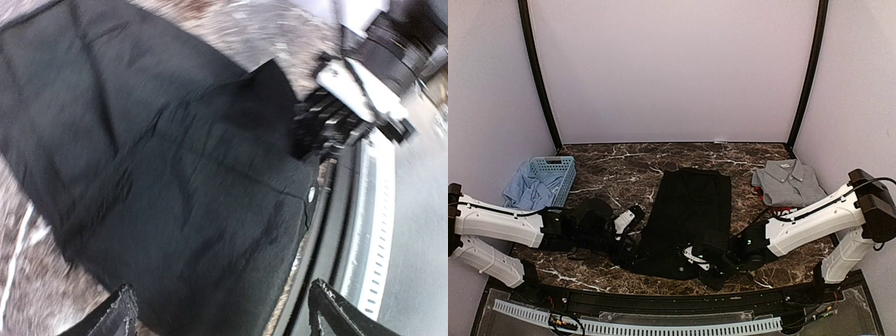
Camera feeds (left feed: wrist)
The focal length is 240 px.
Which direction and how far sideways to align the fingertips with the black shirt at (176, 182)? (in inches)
left 1.4 inches

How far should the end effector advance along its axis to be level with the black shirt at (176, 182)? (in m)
0.106 meters

